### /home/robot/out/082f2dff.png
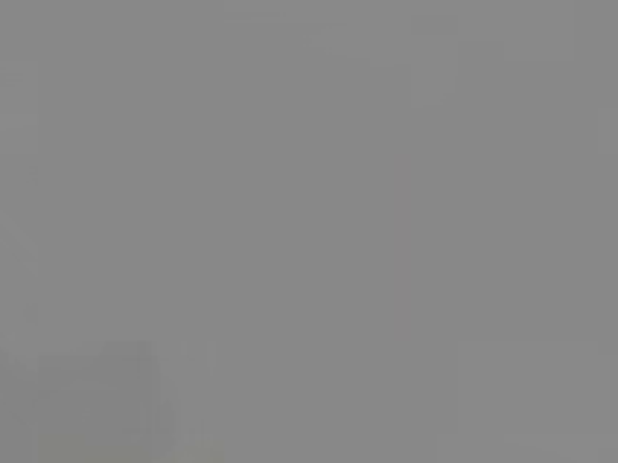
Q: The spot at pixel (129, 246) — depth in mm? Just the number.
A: 533
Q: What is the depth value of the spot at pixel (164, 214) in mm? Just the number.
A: 535
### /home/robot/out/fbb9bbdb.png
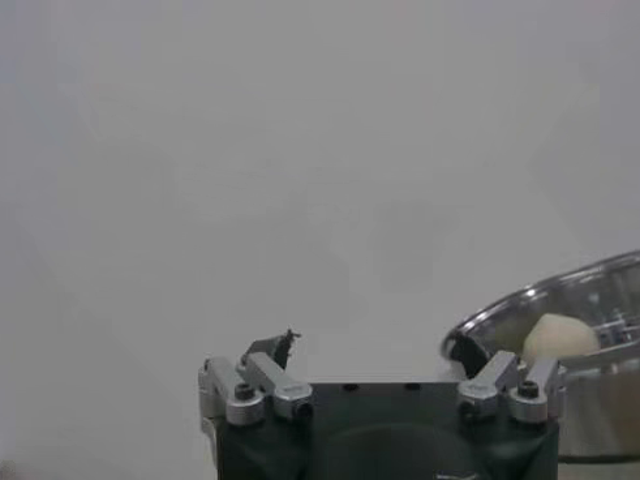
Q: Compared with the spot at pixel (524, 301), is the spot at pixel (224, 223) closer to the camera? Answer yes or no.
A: no
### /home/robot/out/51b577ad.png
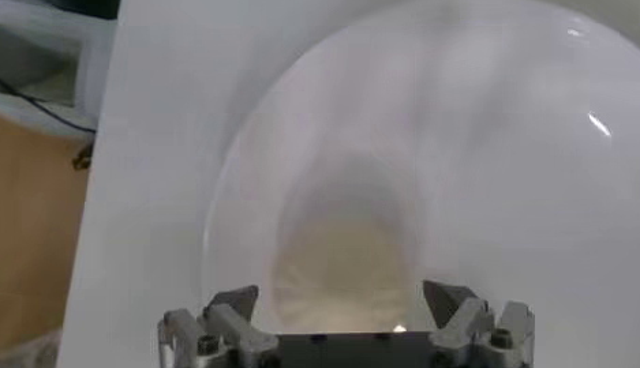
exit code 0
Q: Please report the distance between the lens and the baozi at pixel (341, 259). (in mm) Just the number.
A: 277
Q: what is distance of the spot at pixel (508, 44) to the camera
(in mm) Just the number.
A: 277
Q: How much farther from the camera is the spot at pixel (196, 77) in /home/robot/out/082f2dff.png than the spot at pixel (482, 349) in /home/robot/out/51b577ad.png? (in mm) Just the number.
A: 393
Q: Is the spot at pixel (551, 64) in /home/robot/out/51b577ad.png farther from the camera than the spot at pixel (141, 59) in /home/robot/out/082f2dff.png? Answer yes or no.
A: no
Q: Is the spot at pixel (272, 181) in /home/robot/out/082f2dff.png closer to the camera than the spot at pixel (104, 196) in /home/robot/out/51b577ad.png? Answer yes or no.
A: no
